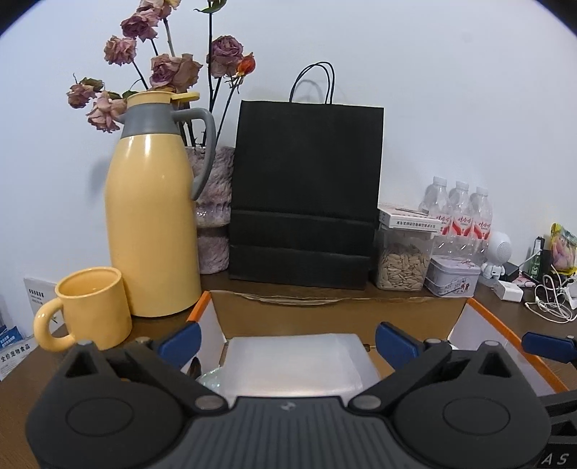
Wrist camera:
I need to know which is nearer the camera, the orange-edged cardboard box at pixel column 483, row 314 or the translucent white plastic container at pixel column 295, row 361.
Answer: the translucent white plastic container
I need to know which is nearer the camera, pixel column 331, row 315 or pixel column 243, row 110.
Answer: pixel column 331, row 315
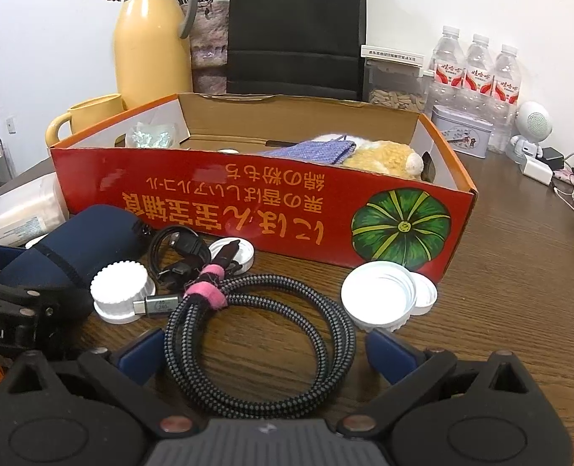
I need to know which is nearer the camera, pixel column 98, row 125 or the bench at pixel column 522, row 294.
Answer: the bench at pixel column 522, row 294
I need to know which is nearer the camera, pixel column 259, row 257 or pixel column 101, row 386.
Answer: pixel column 101, row 386
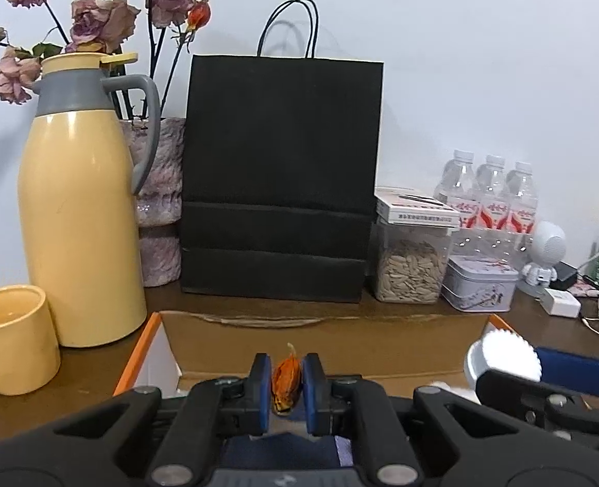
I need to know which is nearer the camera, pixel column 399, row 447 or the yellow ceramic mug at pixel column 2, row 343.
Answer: pixel column 399, row 447
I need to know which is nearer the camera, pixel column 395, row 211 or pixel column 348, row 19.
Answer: pixel column 395, row 211
